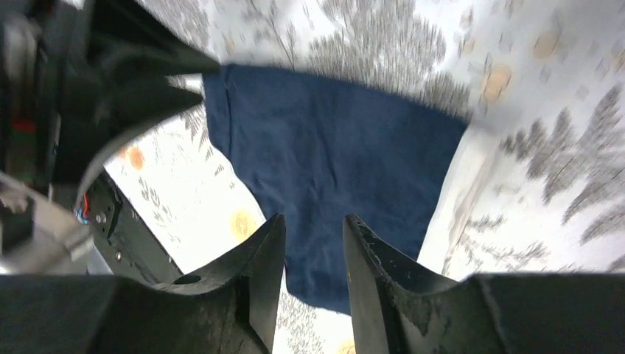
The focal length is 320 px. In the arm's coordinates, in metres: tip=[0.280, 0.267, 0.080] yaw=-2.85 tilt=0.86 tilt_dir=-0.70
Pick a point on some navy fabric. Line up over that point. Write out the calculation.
Navy fabric: at (337, 150)
Going straight down, the gripper lands at: (376, 189)
Gap right in the image ~ -0.030 m
Gap up in the image ~ 0.025 m
Image right, in the arm's axes = (cos(yaw), sin(yaw)) = (cos(-2.85), sin(-2.85)) = (-0.958, -0.287)
Image up, in the arm's axes = (-sin(yaw), cos(yaw)) = (0.287, -0.958)
Move = gap right * image right + gap up * image up = -0.030 * (-0.958, -0.287) + 0.025 * (0.287, -0.958) = (0.036, -0.015) m
New position = tip + move = (0.280, 0.267) + (0.036, -0.015) = (0.316, 0.252) m
Length of the move = sqrt(0.036**2 + (-0.015)**2) = 0.039 m
Lined up to begin with (within 0.02 m)? 0.039 >= 0.02, so no
